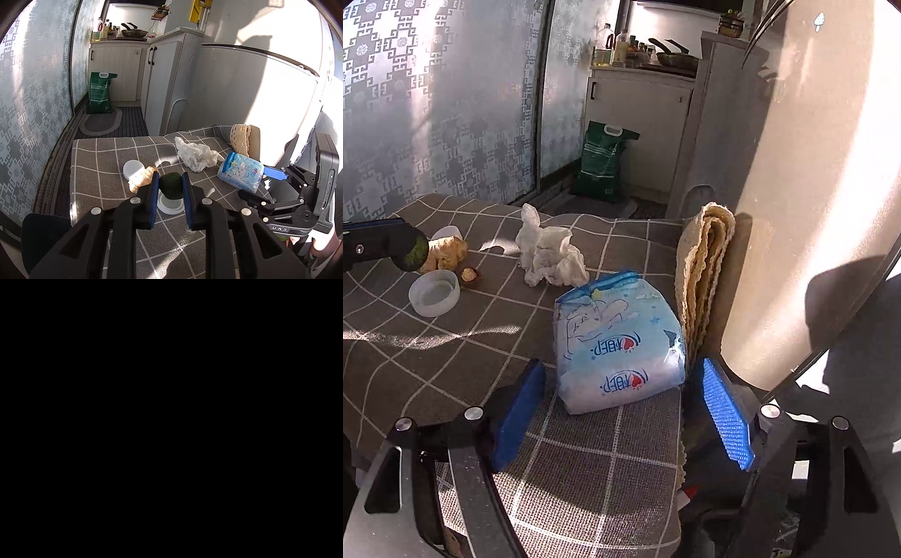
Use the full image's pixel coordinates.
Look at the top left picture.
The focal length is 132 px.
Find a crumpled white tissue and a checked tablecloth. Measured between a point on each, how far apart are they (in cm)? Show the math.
Crumpled white tissue: at (196, 157), depth: about 20.5 cm
Checked tablecloth: at (96, 172), depth: about 15.1 cm
Offset across the image: about 14.0 cm
Depth offset = 20.5 - 15.1 = 5.4 cm
Total distance = sqrt(offset across the image^2 + depth offset^2) = sqrt(14.0^2 + 5.4^2) = 15.0 cm
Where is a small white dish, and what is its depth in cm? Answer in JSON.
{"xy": [169, 206], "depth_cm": 14.8}
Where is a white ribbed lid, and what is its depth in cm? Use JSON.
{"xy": [133, 169], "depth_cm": 17.0}
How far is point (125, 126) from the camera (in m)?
1.053
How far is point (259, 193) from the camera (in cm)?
16.7
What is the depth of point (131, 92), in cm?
127.8
